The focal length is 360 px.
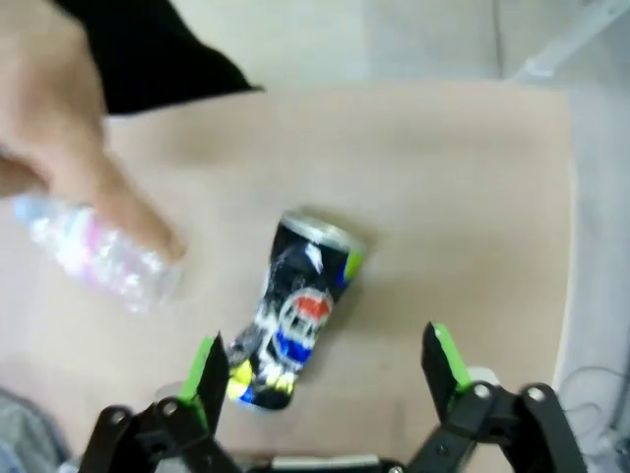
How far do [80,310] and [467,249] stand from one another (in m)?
0.310

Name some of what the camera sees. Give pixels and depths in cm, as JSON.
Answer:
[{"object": "bottle", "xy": [94, 251], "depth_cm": 19.8}, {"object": "dark can", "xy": [290, 309], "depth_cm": 18.4}]

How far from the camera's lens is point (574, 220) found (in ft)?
0.627

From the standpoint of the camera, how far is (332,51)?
1.040m

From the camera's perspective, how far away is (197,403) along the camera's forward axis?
0.103 metres

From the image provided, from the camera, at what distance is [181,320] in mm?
247

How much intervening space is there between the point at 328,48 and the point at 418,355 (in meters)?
1.085

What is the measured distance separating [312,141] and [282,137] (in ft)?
0.065

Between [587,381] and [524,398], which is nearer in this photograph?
[524,398]

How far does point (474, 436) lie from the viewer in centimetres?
8.0

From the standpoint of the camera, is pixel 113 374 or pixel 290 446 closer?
pixel 290 446

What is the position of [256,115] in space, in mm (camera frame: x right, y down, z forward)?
(-37, -85, 222)

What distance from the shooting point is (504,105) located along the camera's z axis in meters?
0.193

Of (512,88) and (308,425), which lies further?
(308,425)

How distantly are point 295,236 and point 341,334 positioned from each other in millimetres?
81

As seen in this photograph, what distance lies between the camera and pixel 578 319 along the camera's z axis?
3.019ft

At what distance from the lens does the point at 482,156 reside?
19.9 cm

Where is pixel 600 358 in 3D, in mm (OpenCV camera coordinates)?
(990, 380, 909)
